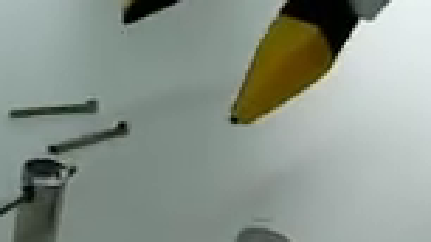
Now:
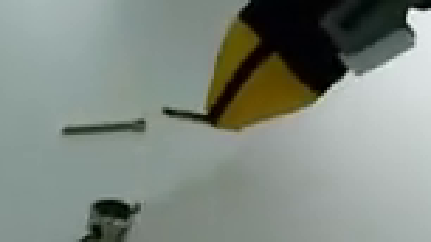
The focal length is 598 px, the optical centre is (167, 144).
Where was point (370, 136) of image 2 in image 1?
[331, 115]
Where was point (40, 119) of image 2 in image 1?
out of view
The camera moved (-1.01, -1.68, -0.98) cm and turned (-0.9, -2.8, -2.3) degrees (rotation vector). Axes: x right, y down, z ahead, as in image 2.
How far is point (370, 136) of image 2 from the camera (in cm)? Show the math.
Same point in image 1: (331, 115)
Lens distortion: too large to triangulate
Depth ≈ 42.6 cm
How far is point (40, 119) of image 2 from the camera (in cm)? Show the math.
Same point in image 1: out of view, so can't triangulate
Depth ≈ 32.5 cm
